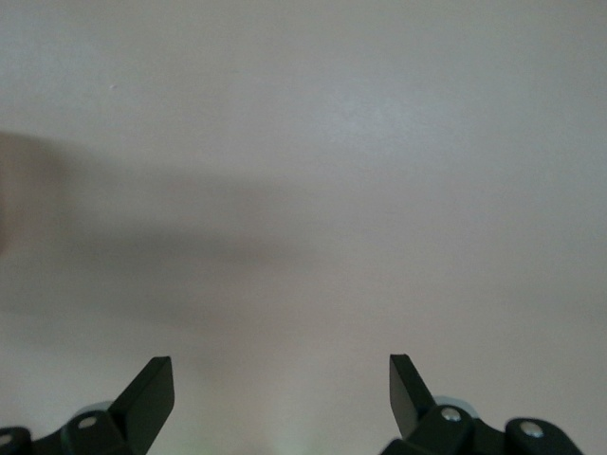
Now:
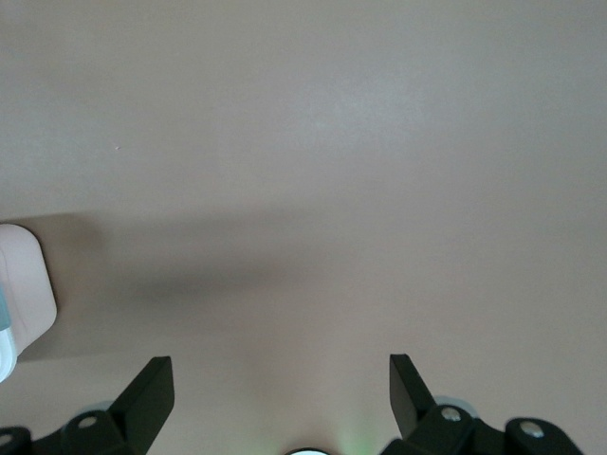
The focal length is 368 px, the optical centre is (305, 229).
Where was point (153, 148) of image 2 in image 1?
[153, 98]
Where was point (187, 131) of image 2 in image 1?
[198, 89]
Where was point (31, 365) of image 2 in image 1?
out of view
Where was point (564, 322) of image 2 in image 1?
[551, 405]
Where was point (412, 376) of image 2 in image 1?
on the gripper
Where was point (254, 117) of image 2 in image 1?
[281, 95]
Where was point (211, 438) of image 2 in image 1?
hidden
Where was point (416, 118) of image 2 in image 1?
[461, 146]
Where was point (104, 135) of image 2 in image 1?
[98, 67]
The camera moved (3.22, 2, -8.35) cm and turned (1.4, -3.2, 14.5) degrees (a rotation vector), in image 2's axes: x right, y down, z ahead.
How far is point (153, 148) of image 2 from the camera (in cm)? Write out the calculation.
Match in image 1: (153, 98)
Lens distortion: small
Corrected for the turn = (153, 98) rotated by (-1.4, 3.2, -14.5) degrees = (152, 149)
Shift in x = 152 - 153 = -1 px, too small to triangulate
Depth by eye ~ 58.5 cm
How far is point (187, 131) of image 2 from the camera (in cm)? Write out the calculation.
Match in image 1: (198, 89)
Lens distortion: small
Corrected for the turn = (198, 89) rotated by (-1.4, 3.2, -14.5) degrees = (191, 129)
Shift in x = 191 - 187 = 4 px, too small to triangulate
Depth by eye ~ 57.9 cm
